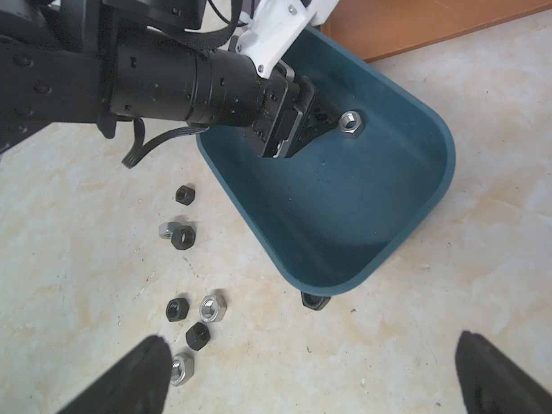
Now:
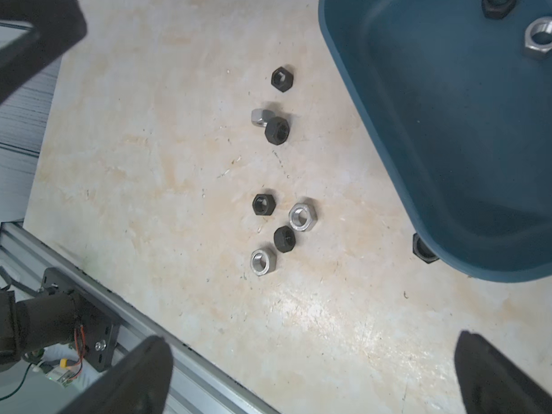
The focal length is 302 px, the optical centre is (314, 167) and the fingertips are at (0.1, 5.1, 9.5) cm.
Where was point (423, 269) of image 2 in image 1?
[317, 319]
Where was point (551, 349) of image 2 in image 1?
[422, 351]
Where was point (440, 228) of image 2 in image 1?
[312, 274]
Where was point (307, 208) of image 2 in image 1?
[216, 298]
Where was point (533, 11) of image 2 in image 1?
[342, 109]
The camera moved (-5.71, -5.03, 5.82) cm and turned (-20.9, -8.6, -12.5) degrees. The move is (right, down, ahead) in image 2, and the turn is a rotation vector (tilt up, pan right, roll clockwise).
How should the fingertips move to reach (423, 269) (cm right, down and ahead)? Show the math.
Match in image 1: (317, 319)
Lens distortion: small
With the camera's turn undone = (317, 319) rotated by (20.9, 8.6, 12.5) degrees = (342, 201)
Disparity in x = 342 − 423 = -81 px
Pixels from centre = 342 − 314 = 28 px
Depth = (focal length × move right − pixels from centre × move ahead) ÷ disparity = (302 × (-5.71) − 28 × 5.82) ÷ (-81) = (-1724.42 − 162.96) ÷ (-81) = -1887.38 ÷ (-81) = 23.3 cm
Right of the camera ≈ 8.4 cm
Down from the camera ≈ 7.3 cm
Offset = (right, down, depth) − fingertips = (8.4, 7.3, 23.3) − (0.1, 5.1, 9.5) = (8.3, 2.2, 13.8) cm
Between the fingers? no
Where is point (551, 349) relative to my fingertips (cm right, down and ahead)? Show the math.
Match in image 1: (422, 351)
Lens distortion: small
With the camera's turn undone = (422, 351) rotated by (20.9, 8.6, 12.5) degrees = (428, 250)
Disparity in x = 428 − 551 = -123 px
Pixels from centre = 428 − 314 = 114 px
Depth = (focal length × move right − pixels from centre × move ahead) ÷ disparity = (302 × (-5.71) − 114 × 5.82) ÷ (-123) = (-1724.42 − 663.48) ÷ (-123) = -2387.9 ÷ (-123) = 19.4 cm
Right of the camera ≈ 15.3 cm
Down from the camera ≈ 10.9 cm
Offset = (right, down, depth) − fingertips = (15.3, 10.9, 19.4) − (0.1, 5.1, 9.5) = (15.2, 5.8, 9.9) cm
Between the fingers? no
